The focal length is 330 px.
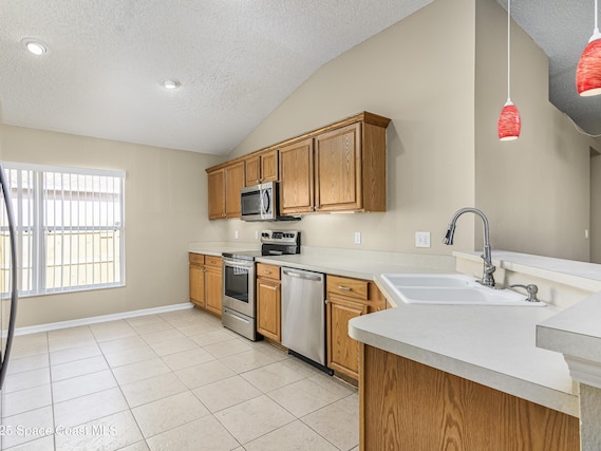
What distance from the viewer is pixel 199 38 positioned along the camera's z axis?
2942mm

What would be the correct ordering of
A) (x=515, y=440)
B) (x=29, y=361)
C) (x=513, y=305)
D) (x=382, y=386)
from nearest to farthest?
(x=515, y=440) → (x=382, y=386) → (x=513, y=305) → (x=29, y=361)

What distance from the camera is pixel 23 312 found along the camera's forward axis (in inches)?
151

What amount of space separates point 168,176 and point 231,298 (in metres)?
2.22

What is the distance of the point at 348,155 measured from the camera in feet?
9.09

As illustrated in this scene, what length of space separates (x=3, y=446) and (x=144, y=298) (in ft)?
9.17

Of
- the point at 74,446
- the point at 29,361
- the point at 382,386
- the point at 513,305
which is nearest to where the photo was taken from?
the point at 382,386

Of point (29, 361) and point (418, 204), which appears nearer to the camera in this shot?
point (418, 204)

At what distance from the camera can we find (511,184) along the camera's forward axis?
265 cm

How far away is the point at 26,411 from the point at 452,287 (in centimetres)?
287

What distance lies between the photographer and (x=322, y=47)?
10.5 feet

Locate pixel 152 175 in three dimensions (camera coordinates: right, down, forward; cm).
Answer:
(-212, -72, 477)

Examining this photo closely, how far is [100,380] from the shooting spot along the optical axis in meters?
2.68

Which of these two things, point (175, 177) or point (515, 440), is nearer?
point (515, 440)

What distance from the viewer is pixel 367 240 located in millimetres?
3031

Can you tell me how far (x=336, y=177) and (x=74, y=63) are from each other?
2.61m

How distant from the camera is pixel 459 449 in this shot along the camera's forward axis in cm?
85

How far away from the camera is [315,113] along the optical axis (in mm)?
3596

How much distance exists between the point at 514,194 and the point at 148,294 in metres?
4.60

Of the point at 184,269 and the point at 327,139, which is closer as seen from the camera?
the point at 327,139

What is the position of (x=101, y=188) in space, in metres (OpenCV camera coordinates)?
(-2.60, -0.48, 4.36)

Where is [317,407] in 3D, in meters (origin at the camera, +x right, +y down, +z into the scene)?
(0.12, 1.25, 2.23)

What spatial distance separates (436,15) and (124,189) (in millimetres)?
4159
